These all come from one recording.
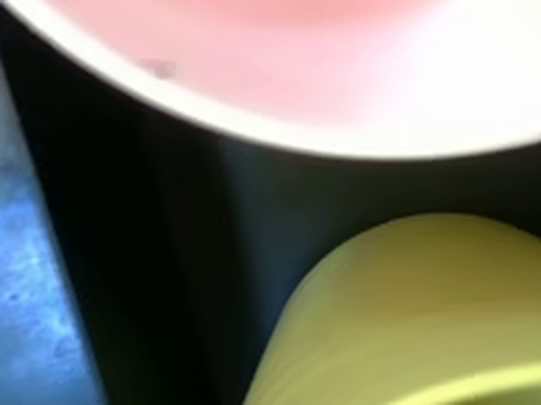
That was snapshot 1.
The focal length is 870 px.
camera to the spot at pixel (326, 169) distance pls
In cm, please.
15.2 cm.
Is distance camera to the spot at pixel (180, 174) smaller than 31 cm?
Yes.
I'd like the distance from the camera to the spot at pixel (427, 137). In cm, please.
7.3 cm.
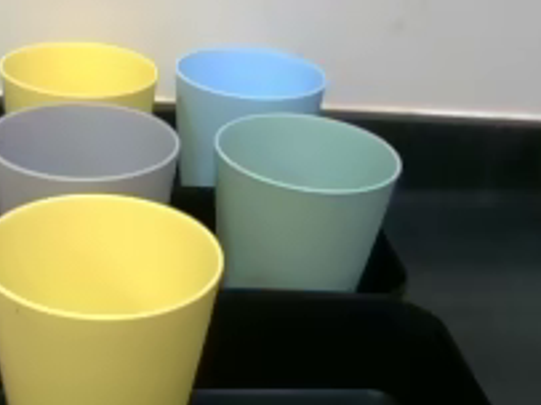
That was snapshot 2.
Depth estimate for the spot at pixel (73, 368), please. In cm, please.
24.8 cm.
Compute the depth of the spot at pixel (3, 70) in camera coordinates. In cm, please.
39.9 cm.
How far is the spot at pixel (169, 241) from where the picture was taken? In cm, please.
29.1 cm.
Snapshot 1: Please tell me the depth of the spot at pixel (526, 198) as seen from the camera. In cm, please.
15.4 cm.
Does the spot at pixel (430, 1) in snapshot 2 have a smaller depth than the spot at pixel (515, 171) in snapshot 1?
No.
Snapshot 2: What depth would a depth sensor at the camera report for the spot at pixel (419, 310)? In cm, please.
33.2 cm.
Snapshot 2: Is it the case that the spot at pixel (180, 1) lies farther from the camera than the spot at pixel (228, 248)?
Yes.
